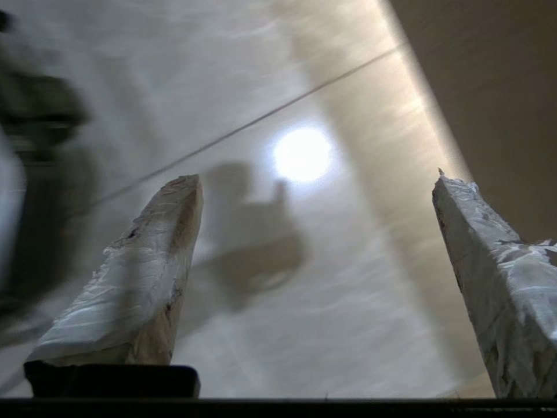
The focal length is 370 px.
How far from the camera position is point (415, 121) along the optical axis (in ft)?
1.897

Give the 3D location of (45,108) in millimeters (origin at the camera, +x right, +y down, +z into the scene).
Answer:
(-290, -125, 468)

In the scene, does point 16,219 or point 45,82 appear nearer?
point 16,219

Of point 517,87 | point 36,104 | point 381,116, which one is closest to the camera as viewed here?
point 517,87

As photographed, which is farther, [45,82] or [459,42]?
[45,82]

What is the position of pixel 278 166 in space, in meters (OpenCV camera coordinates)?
(-0.001, -0.066, 0.583)

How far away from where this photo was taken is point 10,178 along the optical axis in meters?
0.352

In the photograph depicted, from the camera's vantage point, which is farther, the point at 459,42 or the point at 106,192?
the point at 106,192

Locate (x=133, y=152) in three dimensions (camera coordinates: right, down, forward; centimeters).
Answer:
(-22.4, -8.6, 57.9)

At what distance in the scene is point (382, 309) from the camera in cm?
60.9

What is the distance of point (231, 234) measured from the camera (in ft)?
1.938

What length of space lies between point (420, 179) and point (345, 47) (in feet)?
0.775

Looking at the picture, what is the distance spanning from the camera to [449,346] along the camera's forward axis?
620 millimetres

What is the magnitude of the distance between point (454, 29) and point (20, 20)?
0.603 meters

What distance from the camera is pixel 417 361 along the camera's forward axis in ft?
2.038

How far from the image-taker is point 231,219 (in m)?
0.589

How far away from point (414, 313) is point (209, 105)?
47.1cm

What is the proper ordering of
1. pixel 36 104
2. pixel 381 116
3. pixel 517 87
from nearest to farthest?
pixel 517 87, pixel 36 104, pixel 381 116

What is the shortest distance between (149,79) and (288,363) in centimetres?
50.1

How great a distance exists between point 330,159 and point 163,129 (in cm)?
26.2

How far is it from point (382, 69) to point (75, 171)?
19.67 inches

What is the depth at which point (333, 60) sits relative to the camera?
1.871 ft

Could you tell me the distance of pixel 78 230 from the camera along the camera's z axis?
589 millimetres
